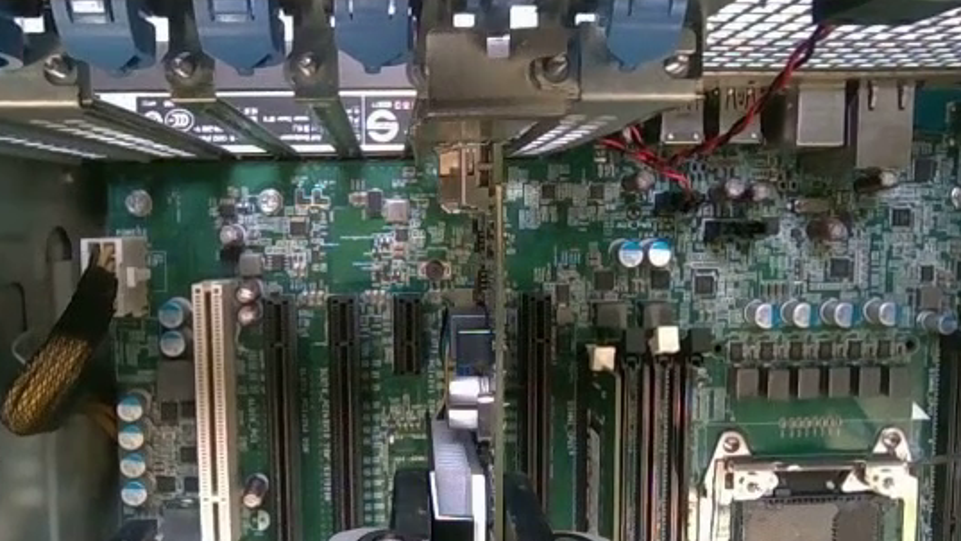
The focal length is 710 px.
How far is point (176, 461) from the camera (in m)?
0.229
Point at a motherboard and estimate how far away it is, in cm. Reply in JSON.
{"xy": [725, 339], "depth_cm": 23.3}
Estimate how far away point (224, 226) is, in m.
0.219
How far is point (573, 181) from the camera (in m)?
0.227
